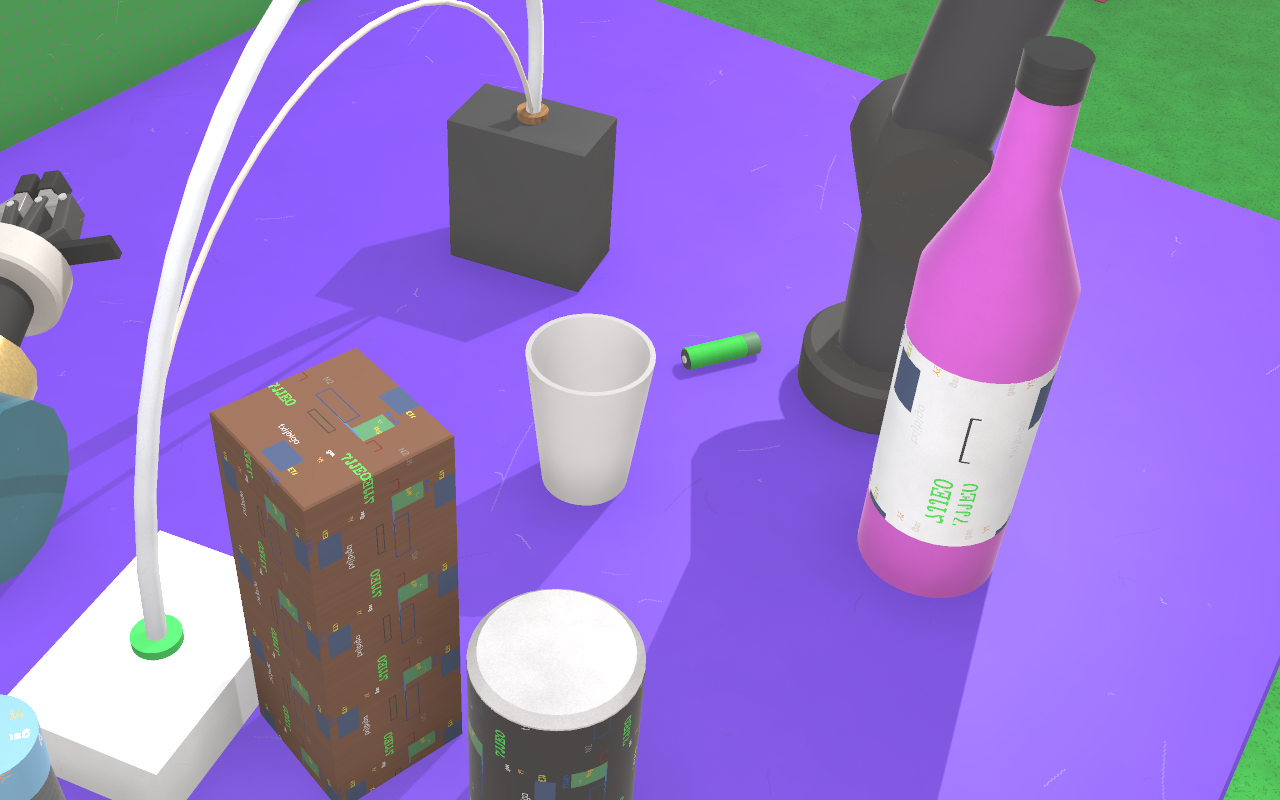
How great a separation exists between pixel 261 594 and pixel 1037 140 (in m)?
0.384

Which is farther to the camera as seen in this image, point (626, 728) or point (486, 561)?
point (486, 561)

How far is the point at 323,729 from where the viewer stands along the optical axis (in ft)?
2.087

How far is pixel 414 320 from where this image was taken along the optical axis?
0.944 meters

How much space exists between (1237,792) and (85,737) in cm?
119.2

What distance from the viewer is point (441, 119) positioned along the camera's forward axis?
1.134 metres

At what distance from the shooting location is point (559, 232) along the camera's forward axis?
950 mm

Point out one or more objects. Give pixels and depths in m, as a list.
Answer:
- can (554, 699): 0.587 m
- battery (721, 350): 0.920 m

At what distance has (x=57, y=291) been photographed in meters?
0.814

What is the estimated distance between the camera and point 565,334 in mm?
813

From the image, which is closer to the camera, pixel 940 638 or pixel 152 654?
pixel 152 654

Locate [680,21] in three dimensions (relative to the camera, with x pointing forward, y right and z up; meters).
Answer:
(1.285, 0.035, 0.329)

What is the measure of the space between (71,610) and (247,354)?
21.5 centimetres

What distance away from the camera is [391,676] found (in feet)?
2.095

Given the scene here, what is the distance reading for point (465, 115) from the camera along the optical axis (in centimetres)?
93.2

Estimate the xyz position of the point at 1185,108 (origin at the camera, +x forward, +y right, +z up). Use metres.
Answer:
(2.524, 0.933, 0.498)

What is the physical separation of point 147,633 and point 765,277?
19.26 inches

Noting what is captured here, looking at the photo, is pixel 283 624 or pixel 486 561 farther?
pixel 486 561
